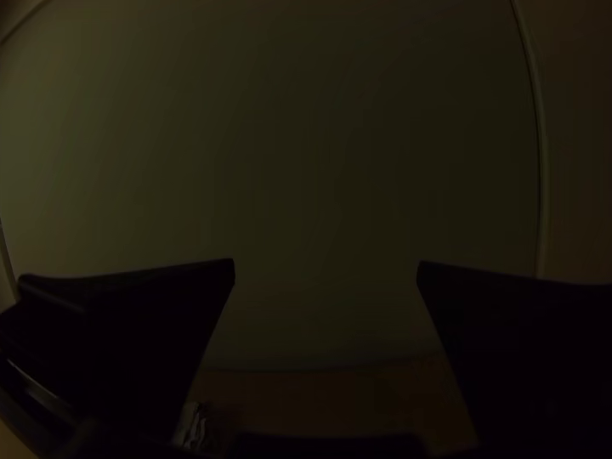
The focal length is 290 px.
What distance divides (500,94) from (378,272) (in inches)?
19.34

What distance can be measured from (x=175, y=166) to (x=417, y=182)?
509mm

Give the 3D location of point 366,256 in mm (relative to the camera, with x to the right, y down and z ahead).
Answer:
(124, 57, 594)

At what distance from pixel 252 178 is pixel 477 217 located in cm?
48.8

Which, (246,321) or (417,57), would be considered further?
(246,321)

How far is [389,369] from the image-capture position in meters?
0.584

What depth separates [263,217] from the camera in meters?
0.587

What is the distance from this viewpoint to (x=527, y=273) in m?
0.590

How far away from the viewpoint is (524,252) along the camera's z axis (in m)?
0.578

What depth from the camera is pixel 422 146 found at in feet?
1.769

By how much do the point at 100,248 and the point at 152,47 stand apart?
0.517 metres

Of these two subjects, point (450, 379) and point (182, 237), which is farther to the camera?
point (182, 237)

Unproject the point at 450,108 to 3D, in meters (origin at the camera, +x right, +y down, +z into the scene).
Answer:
(0.301, -0.247, 0.516)

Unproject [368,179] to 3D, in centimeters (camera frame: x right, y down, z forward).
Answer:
(12.2, -9.7, 56.0)

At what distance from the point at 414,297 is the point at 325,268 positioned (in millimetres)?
211

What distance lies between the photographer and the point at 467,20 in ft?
1.518

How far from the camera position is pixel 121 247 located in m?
0.624

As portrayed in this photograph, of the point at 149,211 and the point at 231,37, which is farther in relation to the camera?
the point at 149,211

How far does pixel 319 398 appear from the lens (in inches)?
21.07

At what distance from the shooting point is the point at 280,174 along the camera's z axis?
566 mm

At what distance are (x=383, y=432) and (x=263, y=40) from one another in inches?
31.02
